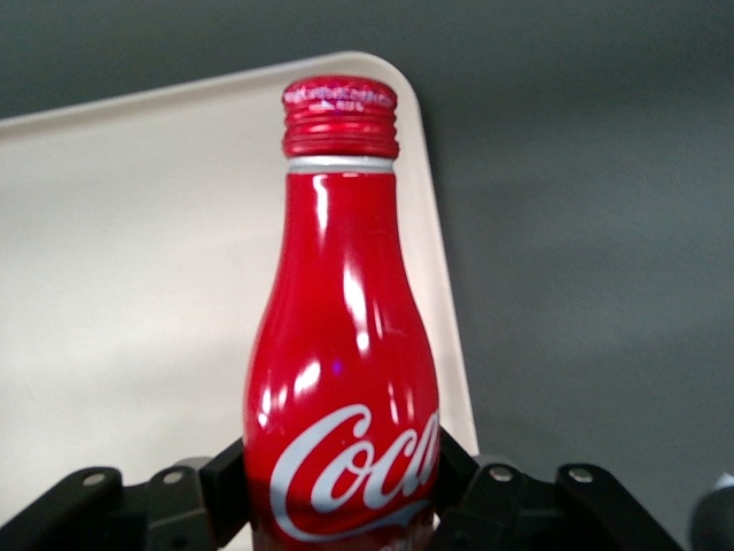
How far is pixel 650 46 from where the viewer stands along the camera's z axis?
0.777 feet

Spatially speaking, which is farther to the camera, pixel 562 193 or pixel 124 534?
pixel 562 193

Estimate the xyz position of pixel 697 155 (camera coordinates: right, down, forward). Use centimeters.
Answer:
(17.8, -6.6, 23.9)

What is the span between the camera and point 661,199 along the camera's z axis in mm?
241

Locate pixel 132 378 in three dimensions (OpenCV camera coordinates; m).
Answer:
(-0.138, 0.059, 0.253)

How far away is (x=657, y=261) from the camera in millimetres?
242

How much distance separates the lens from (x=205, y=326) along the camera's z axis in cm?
25.0

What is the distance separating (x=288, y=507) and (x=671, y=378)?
0.24 metres

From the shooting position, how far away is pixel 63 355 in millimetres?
253

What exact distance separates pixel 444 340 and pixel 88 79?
24.6 cm

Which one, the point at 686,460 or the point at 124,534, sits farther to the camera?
the point at 686,460

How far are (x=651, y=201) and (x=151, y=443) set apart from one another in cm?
31.4

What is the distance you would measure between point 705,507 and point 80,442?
1.181 ft

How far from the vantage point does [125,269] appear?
0.819ft

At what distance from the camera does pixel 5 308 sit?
0.25 meters

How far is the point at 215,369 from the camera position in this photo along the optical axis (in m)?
0.25

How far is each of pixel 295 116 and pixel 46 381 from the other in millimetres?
251

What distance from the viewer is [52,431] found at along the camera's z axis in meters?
0.26

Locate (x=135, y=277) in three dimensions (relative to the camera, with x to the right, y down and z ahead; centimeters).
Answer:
(-13.4, 0.1, 25.0)

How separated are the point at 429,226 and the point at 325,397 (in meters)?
0.16

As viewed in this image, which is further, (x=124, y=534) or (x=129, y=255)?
(x=129, y=255)
